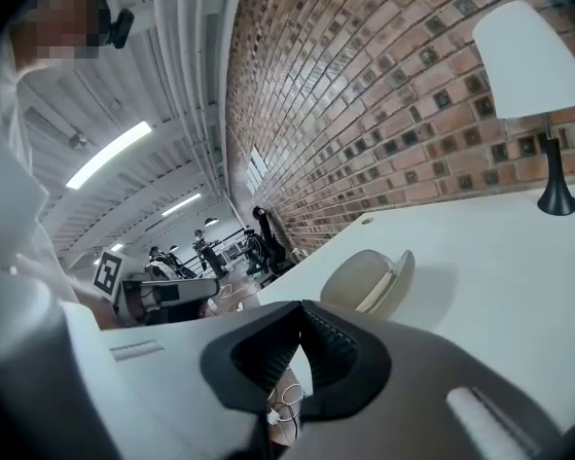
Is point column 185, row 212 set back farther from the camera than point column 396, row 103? Yes.
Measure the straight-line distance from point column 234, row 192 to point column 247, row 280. 6.7 ft.
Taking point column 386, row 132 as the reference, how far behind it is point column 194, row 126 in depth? 4.9 ft.
